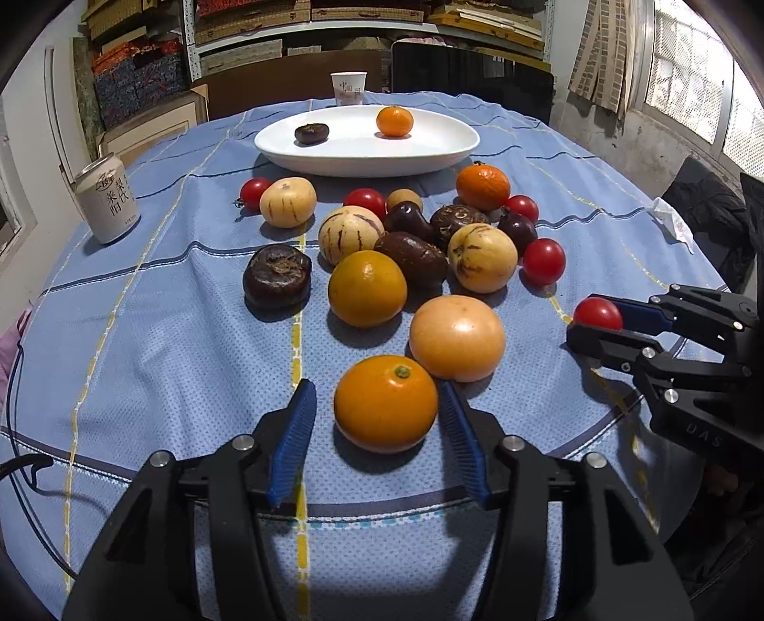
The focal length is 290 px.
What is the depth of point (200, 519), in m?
0.080
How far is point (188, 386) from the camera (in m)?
0.120
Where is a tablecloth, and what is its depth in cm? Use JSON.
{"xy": [143, 335], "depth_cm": 14.0}
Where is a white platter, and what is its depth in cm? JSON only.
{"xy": [449, 153], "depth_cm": 22.0}
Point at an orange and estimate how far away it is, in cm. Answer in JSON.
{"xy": [386, 404], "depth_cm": 8.9}
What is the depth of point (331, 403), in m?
0.122
